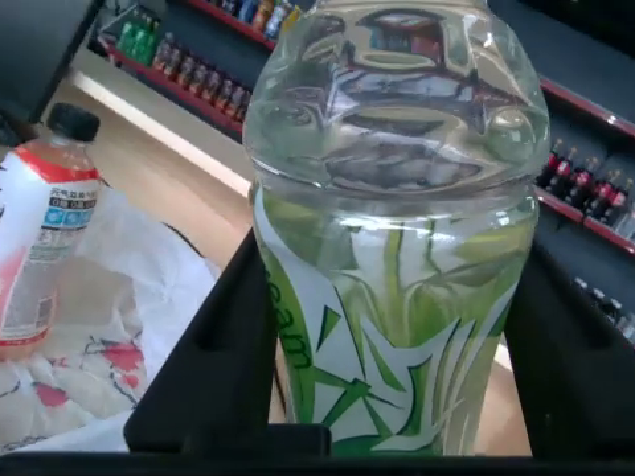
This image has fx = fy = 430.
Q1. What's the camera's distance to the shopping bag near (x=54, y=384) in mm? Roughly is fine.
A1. ~379mm

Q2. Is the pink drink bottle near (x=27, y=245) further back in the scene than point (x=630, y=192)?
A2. nope

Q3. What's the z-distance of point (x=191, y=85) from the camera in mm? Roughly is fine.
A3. ~1983mm

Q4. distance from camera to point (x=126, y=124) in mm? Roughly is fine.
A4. ~689mm

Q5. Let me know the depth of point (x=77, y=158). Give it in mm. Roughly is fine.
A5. ~331mm

